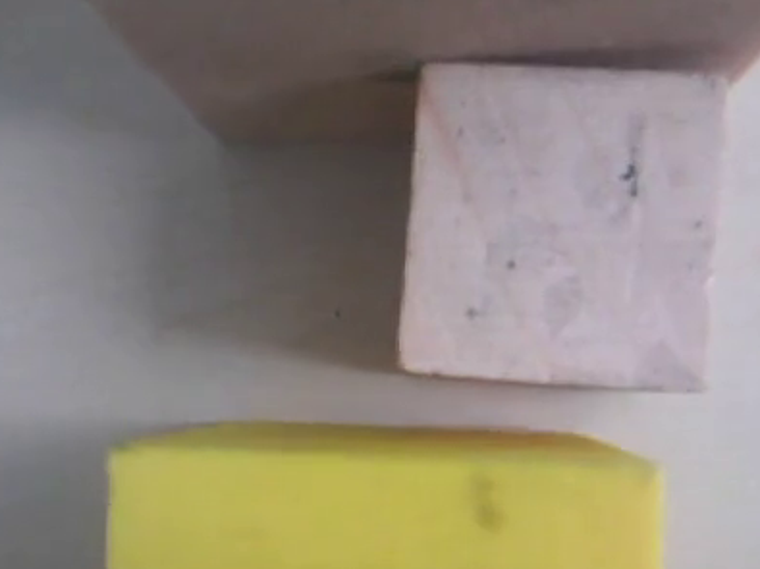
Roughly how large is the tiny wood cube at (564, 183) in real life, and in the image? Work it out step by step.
Physical size ≈ 3.9 cm
Edge pixels: (549, 382), (574, 70)
Size in the image = sqrt((574 - 549)^2 + (382 - 70)^2) = 313 px
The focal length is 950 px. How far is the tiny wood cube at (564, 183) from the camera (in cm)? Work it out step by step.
Distance from the camera = focal length * physical size / size in the image = 950 * 3.9 / 313 = 11.8 cm
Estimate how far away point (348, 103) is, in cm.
13.9
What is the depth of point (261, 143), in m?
0.16
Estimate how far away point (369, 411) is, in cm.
16.5
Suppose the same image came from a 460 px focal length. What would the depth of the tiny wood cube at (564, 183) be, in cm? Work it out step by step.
Distance from the camera = focal length * physical size / size in the image = 460 * 3.9 / 313 = 5.7 cm
